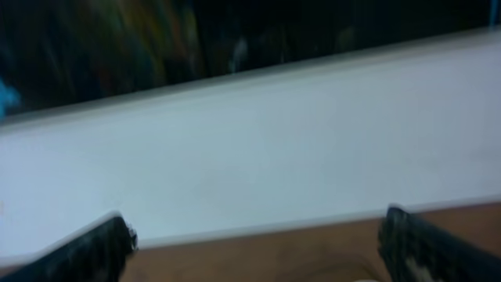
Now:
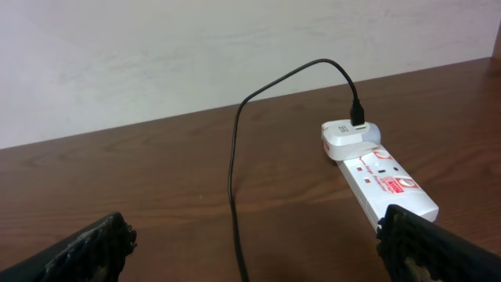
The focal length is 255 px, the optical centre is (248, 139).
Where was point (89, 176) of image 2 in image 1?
out of view
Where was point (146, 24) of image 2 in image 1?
[188, 165]
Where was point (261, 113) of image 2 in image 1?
[289, 249]
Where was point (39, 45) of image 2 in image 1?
[93, 178]
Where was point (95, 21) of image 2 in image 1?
[143, 161]
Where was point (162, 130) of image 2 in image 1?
[194, 257]
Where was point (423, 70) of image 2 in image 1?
[445, 207]
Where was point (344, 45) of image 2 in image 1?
[368, 183]
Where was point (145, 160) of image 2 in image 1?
out of view
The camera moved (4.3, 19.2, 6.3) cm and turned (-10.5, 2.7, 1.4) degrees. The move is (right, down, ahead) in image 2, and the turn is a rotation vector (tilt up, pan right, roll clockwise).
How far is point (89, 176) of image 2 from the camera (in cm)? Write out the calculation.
In image 1: out of view, so can't triangulate
Estimated depth ≈ 47.3 cm
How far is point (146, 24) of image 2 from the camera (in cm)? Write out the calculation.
In image 1: (188, 165)
Lens distortion: small
With the camera's turn undone = (188, 165) rotated by (10.5, -2.7, -1.4) degrees = (175, 120)
Disparity in y = 120 - 24 = 96 px
Pixels from centre = 120 - 139 = -19 px
Depth = (focal length · move down - pixels from centre · move ahead) / disparity = (255 · 19.2 - (-19) · 6.3) / 96 = (4896 - (-119.7)) / 96 = 5015.7 / 96 = 52.2 cm
